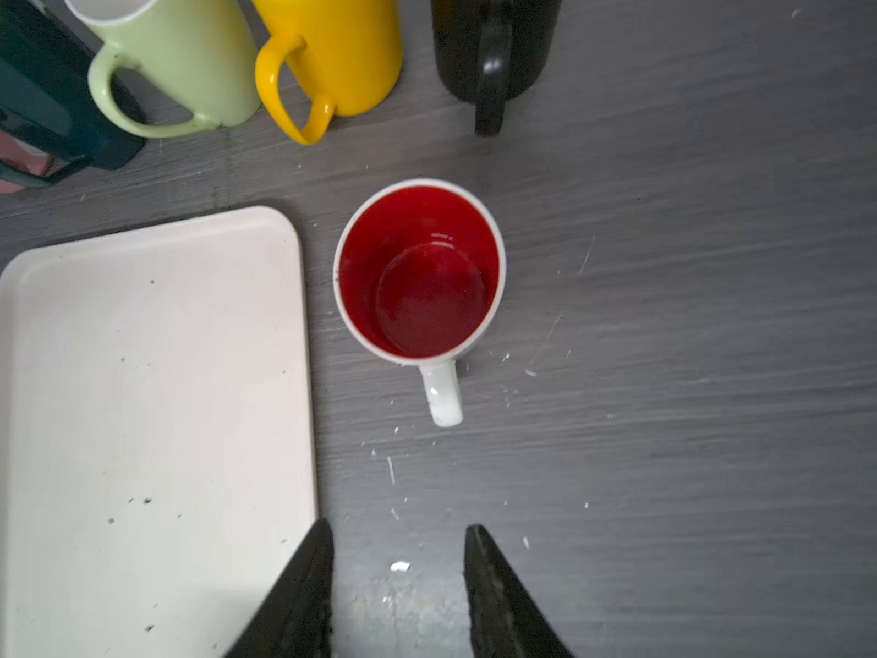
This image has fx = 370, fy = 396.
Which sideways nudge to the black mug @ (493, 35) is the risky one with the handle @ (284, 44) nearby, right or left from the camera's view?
left
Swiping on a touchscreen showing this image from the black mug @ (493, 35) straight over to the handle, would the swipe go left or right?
left
